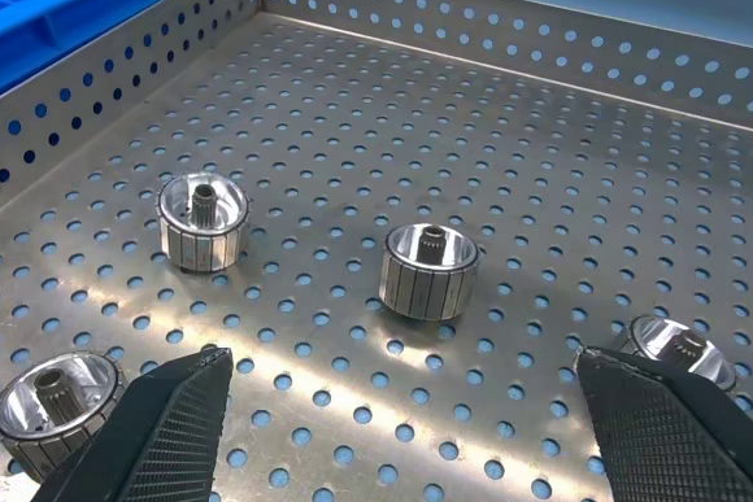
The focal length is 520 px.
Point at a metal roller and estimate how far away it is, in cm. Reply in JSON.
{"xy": [431, 261], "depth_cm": 20.2}
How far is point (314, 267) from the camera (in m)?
0.23
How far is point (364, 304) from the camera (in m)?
0.22
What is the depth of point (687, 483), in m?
0.07
